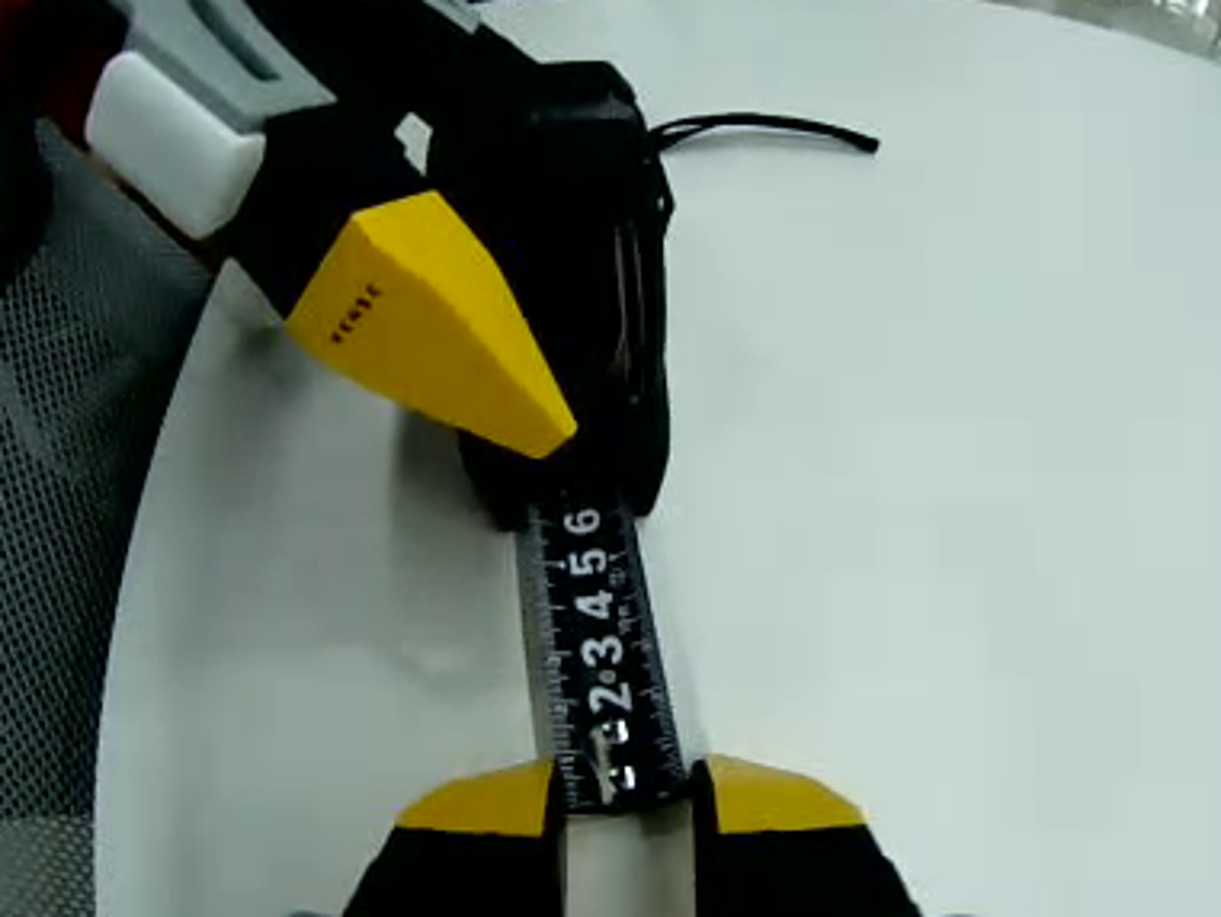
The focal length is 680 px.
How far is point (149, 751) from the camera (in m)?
0.121
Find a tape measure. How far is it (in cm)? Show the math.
Location: (594, 646)
Edges: (532, 668), (654, 641)
Apparent size = sqrt((654 - 532)^2 + (668 - 641)^2) = 125 px
Actual size: about 2.5 cm
Depth = focal length * actual size / apparent size = 680 * 2.5 / 125 = 13.6 cm
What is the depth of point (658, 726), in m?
0.118
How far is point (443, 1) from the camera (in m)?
0.146
